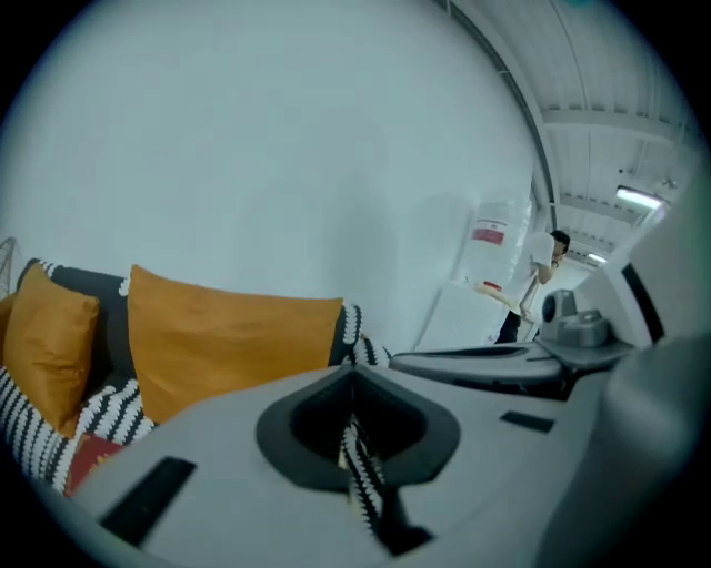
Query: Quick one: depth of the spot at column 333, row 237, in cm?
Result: 50.9 centimeters
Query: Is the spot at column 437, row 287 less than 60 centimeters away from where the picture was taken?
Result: nope
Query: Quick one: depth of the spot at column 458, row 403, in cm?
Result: 5.3 centimeters
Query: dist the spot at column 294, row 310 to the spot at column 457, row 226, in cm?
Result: 80.7 centimeters
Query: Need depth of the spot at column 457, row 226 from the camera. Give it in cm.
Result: 72.8 centimeters
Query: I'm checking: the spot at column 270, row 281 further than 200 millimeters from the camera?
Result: yep
